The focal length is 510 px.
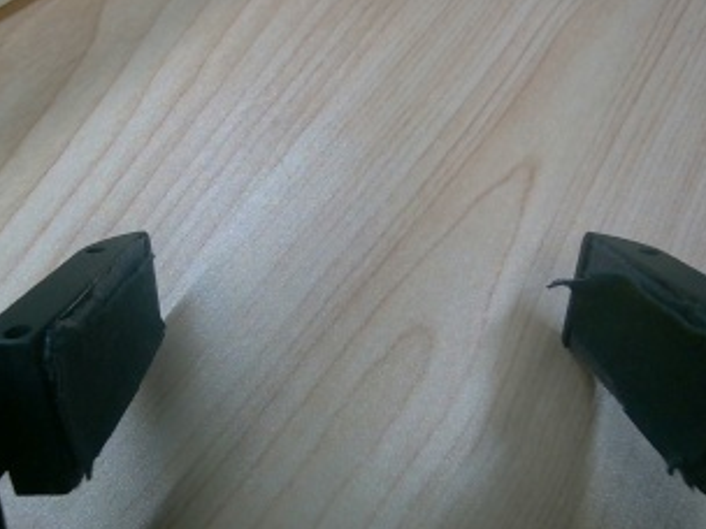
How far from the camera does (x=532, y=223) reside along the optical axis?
11.3 cm

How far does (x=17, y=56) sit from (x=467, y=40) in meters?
0.120

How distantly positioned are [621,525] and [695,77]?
112 millimetres

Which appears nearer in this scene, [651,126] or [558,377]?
[558,377]

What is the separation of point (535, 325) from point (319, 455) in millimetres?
50

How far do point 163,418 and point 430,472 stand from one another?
0.164 feet

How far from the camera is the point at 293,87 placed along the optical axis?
0.127 metres

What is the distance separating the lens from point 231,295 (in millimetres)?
103

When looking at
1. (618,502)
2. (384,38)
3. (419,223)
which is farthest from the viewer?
(384,38)

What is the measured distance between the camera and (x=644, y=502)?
0.296ft

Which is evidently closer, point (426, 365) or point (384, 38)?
point (426, 365)

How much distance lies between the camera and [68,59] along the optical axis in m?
0.128

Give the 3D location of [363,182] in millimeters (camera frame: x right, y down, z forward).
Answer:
(2, -19, 116)

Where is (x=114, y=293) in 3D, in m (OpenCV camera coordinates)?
(-0.035, 0.004, 0.072)

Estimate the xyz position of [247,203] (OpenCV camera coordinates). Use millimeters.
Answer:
(-24, -14, 112)

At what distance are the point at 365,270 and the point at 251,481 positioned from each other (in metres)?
0.046

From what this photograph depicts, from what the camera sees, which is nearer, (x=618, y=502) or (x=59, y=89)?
(x=618, y=502)

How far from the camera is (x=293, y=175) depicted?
11.6cm

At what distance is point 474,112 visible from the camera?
127 mm

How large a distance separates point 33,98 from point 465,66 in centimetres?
11.0

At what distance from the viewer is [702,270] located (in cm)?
11.1

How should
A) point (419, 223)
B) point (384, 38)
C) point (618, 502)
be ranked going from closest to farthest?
point (618, 502) < point (419, 223) < point (384, 38)

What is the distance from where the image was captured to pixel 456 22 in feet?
0.459
